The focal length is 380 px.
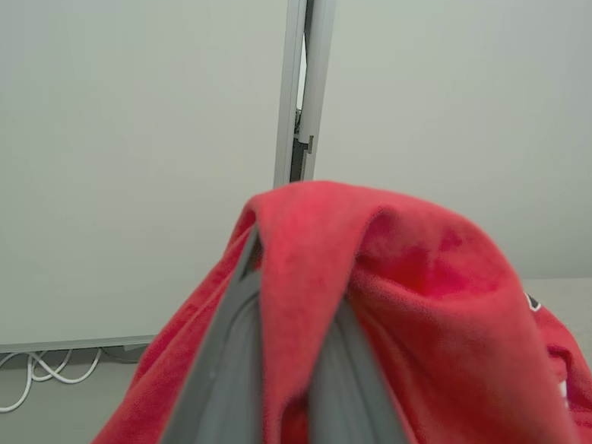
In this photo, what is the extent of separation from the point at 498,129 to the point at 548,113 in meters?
0.117

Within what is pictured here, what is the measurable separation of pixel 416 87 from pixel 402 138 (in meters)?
0.094

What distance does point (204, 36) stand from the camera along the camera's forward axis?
0.560m

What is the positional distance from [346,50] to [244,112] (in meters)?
0.203

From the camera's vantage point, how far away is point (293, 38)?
0.593 metres

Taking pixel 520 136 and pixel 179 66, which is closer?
pixel 179 66

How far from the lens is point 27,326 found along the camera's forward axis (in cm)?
68.7

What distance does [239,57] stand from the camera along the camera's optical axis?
1.916 feet

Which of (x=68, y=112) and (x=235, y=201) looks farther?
(x=235, y=201)

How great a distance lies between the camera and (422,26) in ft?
2.040

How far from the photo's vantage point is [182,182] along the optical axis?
2.121ft

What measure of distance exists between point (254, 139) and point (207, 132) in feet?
0.264

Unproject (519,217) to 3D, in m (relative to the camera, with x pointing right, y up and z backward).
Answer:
(0.505, 0.009, -0.844)

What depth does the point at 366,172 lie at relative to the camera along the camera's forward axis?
718 millimetres

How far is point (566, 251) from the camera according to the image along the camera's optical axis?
924 mm

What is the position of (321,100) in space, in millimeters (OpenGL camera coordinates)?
(42, 212, -642)

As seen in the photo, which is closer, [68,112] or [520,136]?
[68,112]

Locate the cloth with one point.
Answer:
[413,299]
